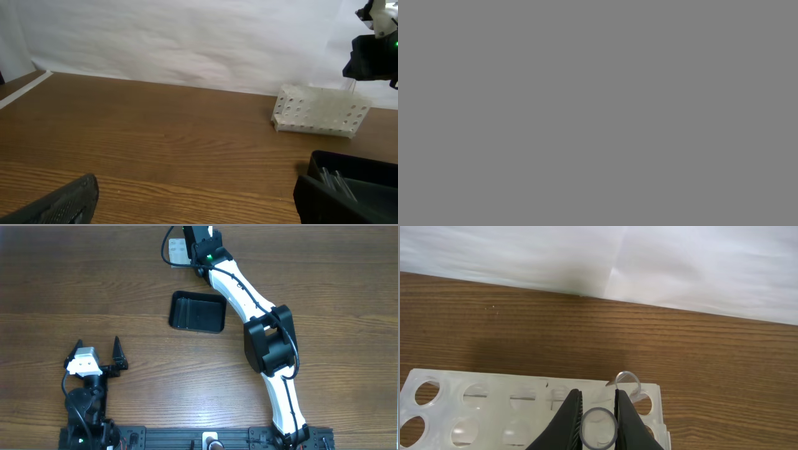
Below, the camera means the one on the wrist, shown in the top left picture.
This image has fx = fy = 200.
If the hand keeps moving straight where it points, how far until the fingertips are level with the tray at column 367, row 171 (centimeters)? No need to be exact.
20 cm
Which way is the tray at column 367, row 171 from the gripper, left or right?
right
